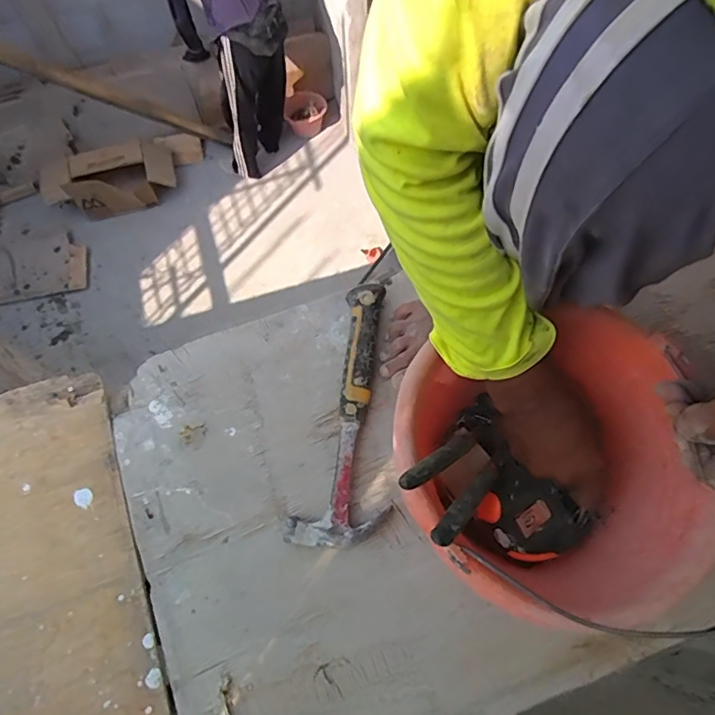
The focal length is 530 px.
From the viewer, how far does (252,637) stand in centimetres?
49.3

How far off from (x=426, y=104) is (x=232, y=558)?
17.37 inches

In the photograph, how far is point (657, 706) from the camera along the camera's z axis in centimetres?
91.2

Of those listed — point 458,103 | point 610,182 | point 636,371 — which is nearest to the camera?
point 610,182

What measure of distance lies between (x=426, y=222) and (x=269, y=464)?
33.0 cm

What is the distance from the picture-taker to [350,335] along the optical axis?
1.863 feet

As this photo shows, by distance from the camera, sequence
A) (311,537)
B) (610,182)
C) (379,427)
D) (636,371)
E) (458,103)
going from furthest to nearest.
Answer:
(379,427) > (311,537) > (636,371) > (458,103) > (610,182)

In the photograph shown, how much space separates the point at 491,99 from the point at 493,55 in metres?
0.025

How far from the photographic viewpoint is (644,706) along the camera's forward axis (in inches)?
36.46

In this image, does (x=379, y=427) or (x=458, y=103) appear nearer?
(x=458, y=103)

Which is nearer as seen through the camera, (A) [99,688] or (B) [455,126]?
(B) [455,126]

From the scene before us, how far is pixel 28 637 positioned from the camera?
48.5 centimetres

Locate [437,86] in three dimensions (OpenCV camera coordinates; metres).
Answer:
(0.036, -0.124, 0.242)

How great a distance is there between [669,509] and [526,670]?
19.3 cm

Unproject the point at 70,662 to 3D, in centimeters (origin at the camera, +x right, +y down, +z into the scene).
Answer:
(-26.1, 27.7, 47.9)

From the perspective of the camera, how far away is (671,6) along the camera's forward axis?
15.4 centimetres

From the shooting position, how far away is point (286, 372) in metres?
0.577

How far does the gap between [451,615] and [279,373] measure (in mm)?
295

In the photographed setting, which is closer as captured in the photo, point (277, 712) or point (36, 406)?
point (277, 712)

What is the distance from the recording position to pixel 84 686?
472 millimetres

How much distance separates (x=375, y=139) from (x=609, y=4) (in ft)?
0.442

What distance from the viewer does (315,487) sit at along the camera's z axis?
53.6cm

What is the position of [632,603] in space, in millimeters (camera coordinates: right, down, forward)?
(186, 167, 358)
